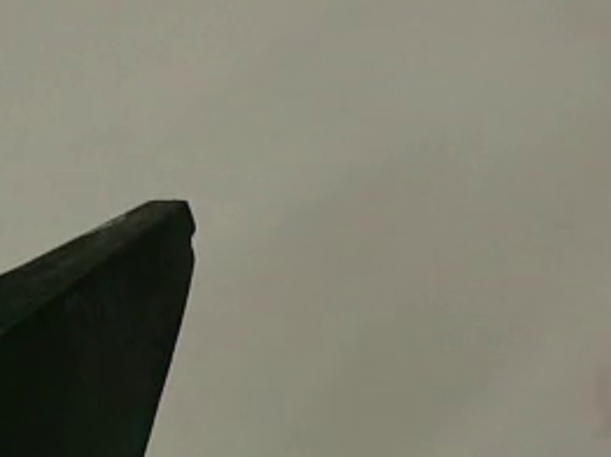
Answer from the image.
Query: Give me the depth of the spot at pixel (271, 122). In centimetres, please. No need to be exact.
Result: about 48 cm
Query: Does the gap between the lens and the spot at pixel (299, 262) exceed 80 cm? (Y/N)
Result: N
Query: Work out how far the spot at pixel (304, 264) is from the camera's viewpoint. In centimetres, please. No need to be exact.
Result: about 43 cm
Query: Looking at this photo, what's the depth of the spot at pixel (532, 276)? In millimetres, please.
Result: about 412 mm
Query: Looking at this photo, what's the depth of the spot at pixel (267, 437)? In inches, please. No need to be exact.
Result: about 15 in
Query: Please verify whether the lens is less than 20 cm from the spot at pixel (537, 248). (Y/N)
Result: N
